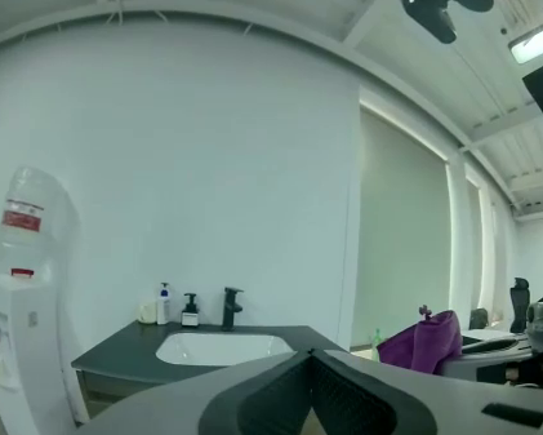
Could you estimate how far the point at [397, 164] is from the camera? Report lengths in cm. 158.8
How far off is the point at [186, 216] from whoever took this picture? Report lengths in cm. 89.8
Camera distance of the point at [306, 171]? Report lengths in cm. 111.4
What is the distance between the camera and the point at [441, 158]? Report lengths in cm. 196.2
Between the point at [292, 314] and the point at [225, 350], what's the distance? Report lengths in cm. 39.2
